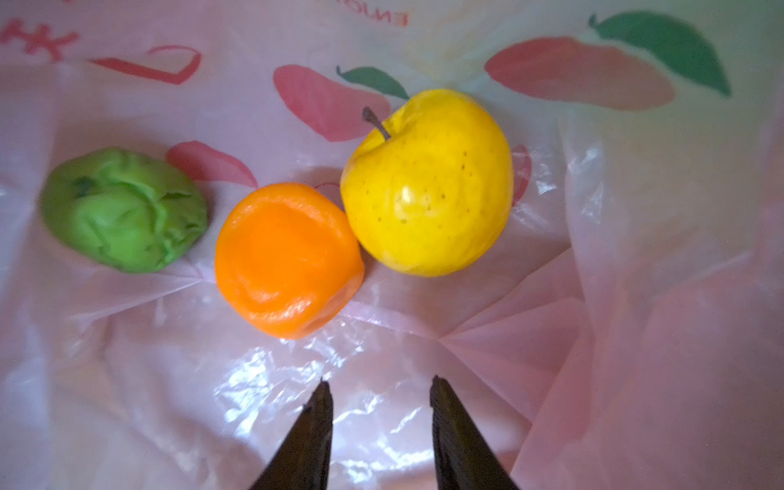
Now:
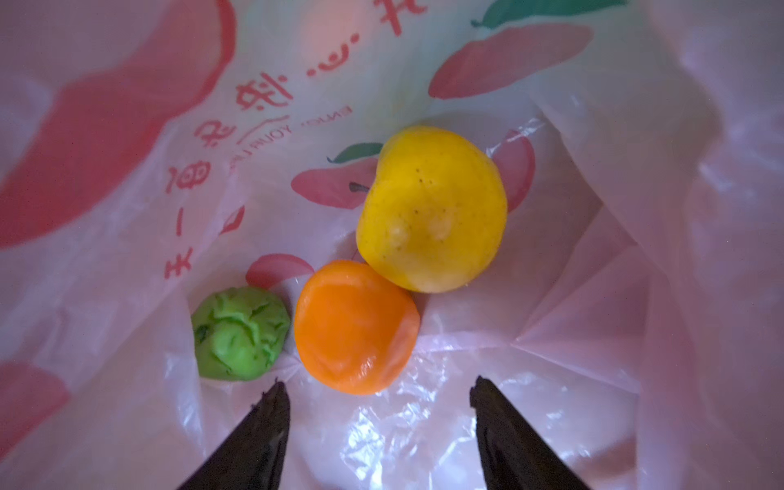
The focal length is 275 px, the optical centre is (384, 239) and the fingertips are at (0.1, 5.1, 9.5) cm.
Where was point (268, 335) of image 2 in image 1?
[174, 230]
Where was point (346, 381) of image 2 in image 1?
[264, 315]
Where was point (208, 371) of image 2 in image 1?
[69, 236]
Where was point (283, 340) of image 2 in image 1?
[190, 244]
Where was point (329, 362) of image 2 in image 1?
[251, 288]
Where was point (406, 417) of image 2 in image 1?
[305, 374]
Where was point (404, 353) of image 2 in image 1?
[333, 310]
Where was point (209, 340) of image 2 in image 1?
[90, 200]
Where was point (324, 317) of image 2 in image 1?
[265, 237]
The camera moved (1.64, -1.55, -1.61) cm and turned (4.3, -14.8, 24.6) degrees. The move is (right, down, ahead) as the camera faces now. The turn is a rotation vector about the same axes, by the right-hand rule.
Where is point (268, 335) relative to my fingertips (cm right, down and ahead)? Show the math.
In image 1: (174, 230)
Lens distortion: small, but non-square pixels can throw off triangulation
Estimated depth ≈ 20.0 cm
Right of the camera ≈ -8.5 cm
Down from the camera ≈ 6.5 cm
Offset = (right, down, depth) - fingertips = (-8.5, 6.5, 20.0) - (0.1, 5.1, 9.5) = (-8.6, 1.4, 10.5) cm
Between the fingers? no
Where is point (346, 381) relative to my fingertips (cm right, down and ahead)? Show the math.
In image 1: (264, 315)
Lens distortion: small, but non-square pixels can throw off triangulation
Estimated depth ≈ 14.6 cm
Right of the camera ≈ -2.0 cm
Down from the camera ≈ 7.0 cm
Offset = (right, down, depth) - fingertips = (-2.0, 7.0, 14.6) - (0.1, 5.1, 9.5) = (-2.1, 1.9, 5.1) cm
Between the fingers? no
